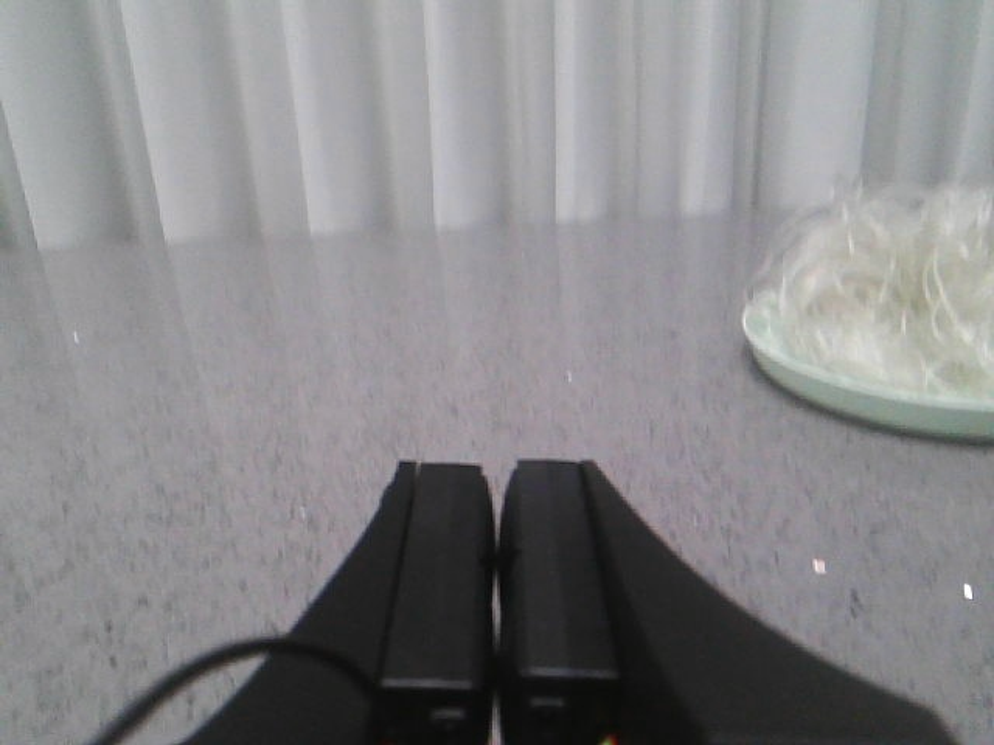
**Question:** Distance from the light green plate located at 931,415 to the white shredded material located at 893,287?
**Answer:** 66 millimetres.

